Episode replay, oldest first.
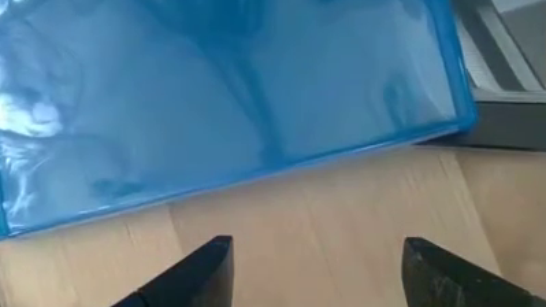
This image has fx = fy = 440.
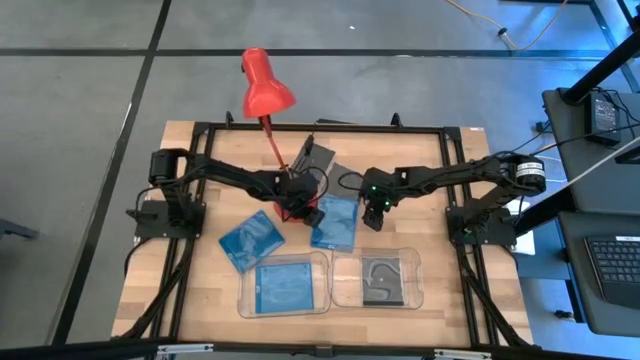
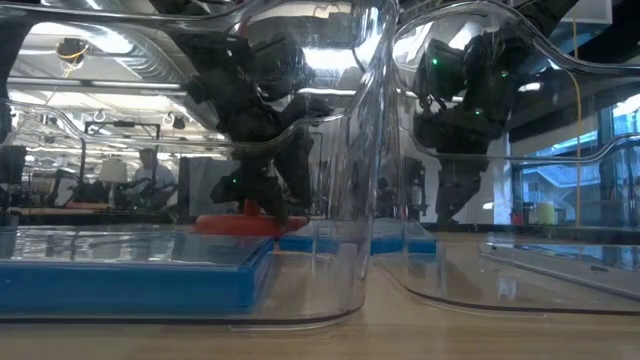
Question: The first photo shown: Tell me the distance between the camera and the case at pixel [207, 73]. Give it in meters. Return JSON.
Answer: {"value_m": 0.146}

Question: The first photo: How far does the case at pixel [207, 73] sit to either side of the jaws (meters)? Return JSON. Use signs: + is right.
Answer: {"right_m": -0.033}

